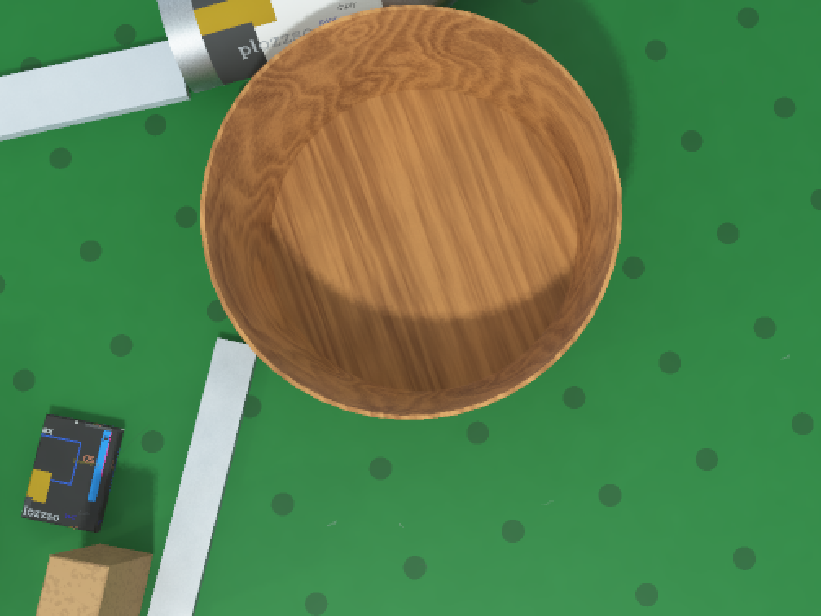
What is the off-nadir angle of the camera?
8 degrees
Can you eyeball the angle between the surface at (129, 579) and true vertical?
0 degrees
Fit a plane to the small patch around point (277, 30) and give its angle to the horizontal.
42 degrees
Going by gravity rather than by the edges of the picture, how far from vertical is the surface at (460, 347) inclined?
90 degrees
